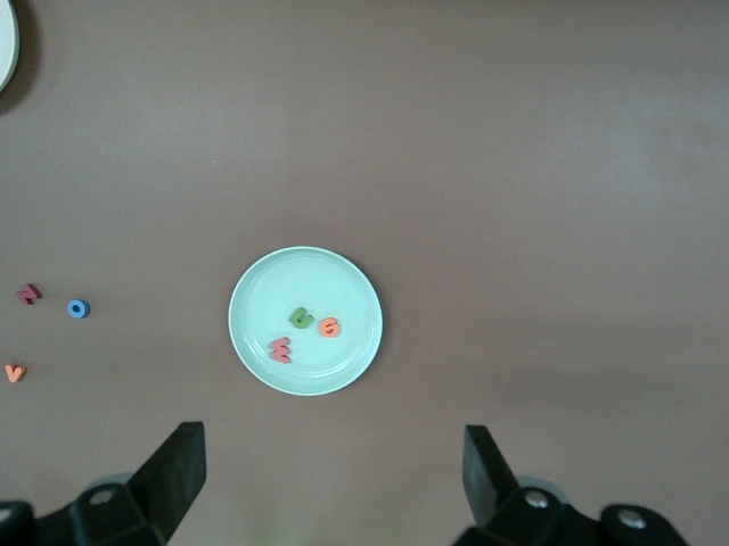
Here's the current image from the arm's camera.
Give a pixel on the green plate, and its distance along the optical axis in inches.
(263, 296), 22.9in

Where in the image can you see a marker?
I can't see the marker here.

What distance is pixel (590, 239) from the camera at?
22.0in

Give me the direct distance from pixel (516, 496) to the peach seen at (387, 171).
I can't find the peach in this picture.

